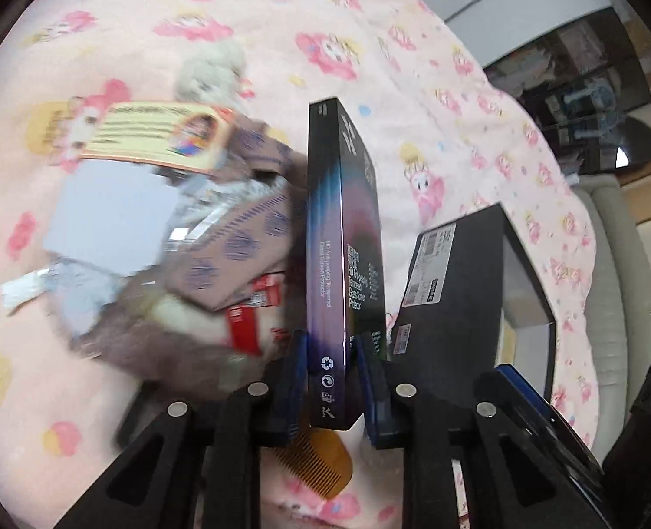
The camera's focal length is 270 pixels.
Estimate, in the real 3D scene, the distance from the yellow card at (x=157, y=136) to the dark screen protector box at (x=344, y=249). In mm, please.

about 138 mm

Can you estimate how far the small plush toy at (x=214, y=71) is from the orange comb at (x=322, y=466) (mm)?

about 298 mm

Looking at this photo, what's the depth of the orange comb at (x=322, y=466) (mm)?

about 151 mm

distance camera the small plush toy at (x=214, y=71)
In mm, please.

about 145 mm

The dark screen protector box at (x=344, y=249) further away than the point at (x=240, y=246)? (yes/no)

no

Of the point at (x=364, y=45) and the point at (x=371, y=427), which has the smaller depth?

the point at (x=371, y=427)

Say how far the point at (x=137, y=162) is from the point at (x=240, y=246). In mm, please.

about 87 mm

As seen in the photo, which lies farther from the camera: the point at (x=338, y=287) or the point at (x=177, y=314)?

the point at (x=177, y=314)

